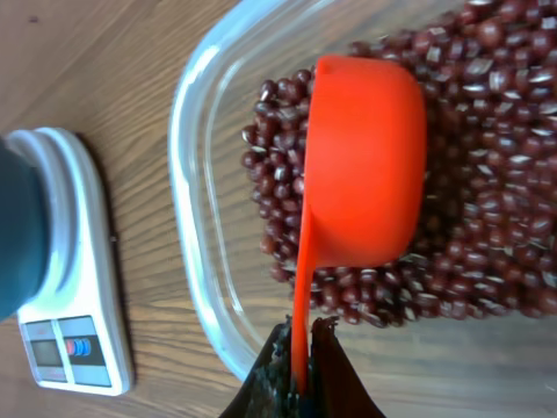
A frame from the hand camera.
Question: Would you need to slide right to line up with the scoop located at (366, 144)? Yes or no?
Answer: Yes.

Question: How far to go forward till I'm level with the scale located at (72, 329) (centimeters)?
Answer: 15.3 cm.

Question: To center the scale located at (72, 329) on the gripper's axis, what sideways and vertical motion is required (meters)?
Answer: 0.189 m left, 0.137 m down.

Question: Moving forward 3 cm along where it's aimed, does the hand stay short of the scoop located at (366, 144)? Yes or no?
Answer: No.

